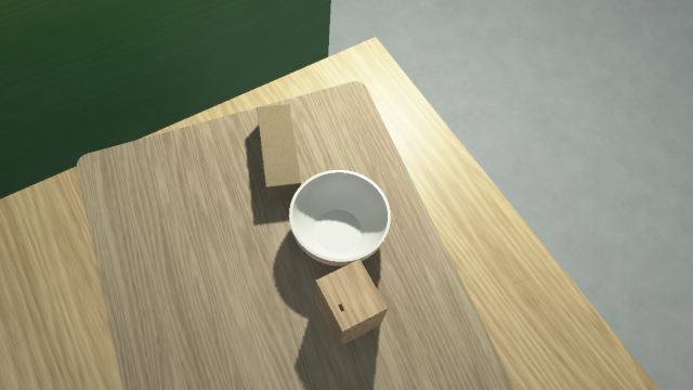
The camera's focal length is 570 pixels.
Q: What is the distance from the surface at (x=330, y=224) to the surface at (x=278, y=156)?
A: 0.11 m.
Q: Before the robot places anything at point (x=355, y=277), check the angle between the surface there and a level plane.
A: 0°.
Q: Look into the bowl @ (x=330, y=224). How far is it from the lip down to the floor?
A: 0.05 m.
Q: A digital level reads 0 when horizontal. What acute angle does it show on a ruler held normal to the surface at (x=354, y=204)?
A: 47°.
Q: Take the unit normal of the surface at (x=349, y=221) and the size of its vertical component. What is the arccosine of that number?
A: 0°.
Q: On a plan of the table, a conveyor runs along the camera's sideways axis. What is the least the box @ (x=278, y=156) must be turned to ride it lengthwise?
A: 81°.
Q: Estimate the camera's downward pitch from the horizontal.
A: 62°.
